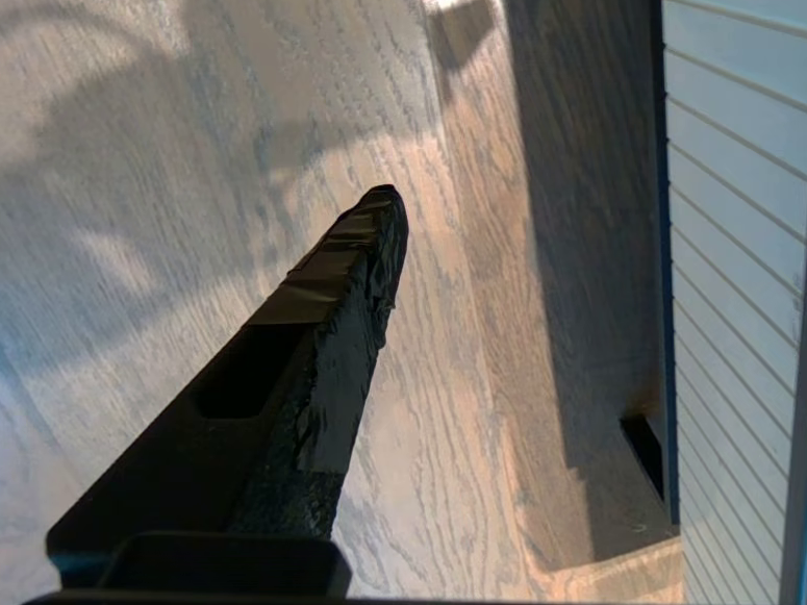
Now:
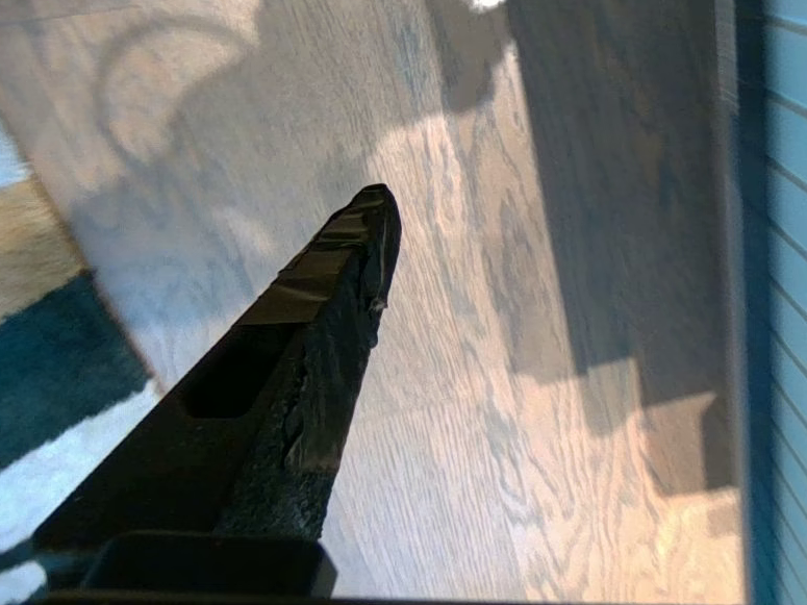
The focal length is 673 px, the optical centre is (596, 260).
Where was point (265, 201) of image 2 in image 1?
[31, 276]
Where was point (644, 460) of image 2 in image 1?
[523, 536]
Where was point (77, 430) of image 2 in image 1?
out of view
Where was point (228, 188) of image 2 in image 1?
out of view
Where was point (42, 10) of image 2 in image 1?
out of view
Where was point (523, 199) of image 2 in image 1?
hidden
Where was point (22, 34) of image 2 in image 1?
out of view
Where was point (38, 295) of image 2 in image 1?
out of view
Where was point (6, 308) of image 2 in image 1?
out of view
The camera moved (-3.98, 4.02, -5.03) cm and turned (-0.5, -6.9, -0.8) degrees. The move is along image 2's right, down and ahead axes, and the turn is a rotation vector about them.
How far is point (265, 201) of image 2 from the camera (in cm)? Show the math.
Match in image 1: (31, 276)
Lens distortion: too large to triangulate
Estimated depth ~ 43.5 cm
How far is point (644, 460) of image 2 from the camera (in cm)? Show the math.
Match in image 1: (523, 536)
Lens distortion: small
Corrected for the turn = (523, 536) rotated by (0.5, 6.9, 0.8) degrees = (601, 527)
Shift in y = 527 - 460 = 67 px
Pixels from centre = 527 - 260 = 267 px
Depth = (focal length * move down - pixels from centre * move ahead) / shift = (673 * 4.02 - 267 * (-5.03)) / 67 = (2705.46 - (-1343.01)) / 67 = 4048.47 / 67 = 60.4 cm
